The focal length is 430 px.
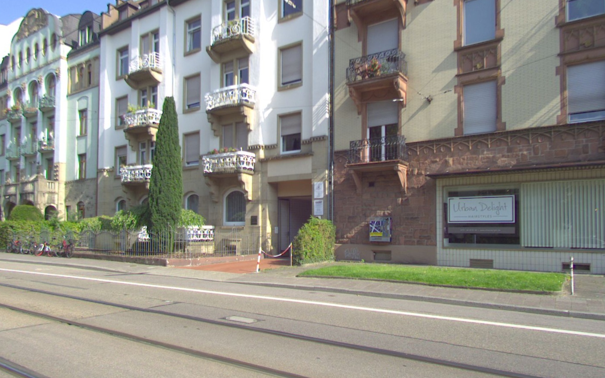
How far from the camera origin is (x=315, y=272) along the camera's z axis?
46.4 feet

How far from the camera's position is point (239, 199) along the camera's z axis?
78.7ft

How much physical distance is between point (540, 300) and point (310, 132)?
13.6 meters

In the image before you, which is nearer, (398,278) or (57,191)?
(398,278)

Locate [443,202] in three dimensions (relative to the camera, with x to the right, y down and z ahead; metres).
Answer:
(5.62, 0.52, 17.39)

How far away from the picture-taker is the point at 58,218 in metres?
33.5

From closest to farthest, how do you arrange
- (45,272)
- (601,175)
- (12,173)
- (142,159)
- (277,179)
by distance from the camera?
(601,175) → (45,272) → (277,179) → (142,159) → (12,173)

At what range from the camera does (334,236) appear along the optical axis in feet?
63.9

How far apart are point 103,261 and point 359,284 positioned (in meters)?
13.5

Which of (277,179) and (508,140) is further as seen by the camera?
(277,179)

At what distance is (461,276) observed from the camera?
12.5 metres

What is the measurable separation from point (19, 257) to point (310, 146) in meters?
17.1

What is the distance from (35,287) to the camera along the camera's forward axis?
36.7ft

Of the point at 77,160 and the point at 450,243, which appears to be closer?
the point at 450,243

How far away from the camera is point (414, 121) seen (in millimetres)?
18471

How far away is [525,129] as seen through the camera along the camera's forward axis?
633 inches

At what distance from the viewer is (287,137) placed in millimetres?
24550

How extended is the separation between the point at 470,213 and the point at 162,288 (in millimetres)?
11740

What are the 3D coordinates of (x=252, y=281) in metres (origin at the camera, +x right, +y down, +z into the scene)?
(-1.58, 2.87, 13.42)

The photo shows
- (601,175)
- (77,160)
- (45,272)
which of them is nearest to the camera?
(601,175)

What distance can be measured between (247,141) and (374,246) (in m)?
8.89

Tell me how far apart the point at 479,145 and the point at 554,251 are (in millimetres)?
4532

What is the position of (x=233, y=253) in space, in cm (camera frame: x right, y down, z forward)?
(-381, 344, 2320)
